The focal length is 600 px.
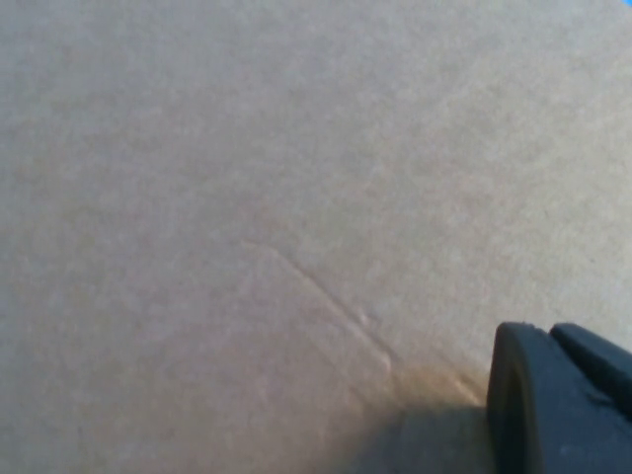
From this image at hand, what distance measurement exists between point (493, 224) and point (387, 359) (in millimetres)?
50

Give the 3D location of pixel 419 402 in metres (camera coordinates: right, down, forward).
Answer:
(0.022, 0.035, 0.133)

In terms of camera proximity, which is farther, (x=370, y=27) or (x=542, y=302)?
(x=370, y=27)

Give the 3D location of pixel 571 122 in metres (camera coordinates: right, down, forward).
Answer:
(0.077, -0.036, 0.184)

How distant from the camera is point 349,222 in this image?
15.9 cm

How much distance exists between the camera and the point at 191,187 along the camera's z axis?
0.162 m

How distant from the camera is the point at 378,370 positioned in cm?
13.7

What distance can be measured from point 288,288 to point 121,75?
0.090 meters

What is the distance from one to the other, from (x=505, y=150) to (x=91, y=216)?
11.6cm

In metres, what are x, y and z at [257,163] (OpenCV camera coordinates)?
(-0.017, -0.022, 0.168)

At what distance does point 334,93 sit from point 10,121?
0.094 m

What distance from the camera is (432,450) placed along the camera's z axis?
0.127 meters

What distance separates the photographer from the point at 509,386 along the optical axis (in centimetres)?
10.5

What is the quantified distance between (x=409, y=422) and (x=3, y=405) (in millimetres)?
86

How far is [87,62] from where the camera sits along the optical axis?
0.186 metres

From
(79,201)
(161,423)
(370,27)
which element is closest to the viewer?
(161,423)

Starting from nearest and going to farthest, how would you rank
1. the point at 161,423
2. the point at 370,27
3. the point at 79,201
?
the point at 161,423
the point at 79,201
the point at 370,27

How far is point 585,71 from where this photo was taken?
198 mm

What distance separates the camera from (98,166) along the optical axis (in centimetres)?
16.4

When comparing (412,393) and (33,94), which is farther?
(33,94)

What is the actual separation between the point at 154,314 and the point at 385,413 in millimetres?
58

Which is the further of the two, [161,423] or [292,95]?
[292,95]

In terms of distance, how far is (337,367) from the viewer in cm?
13.6
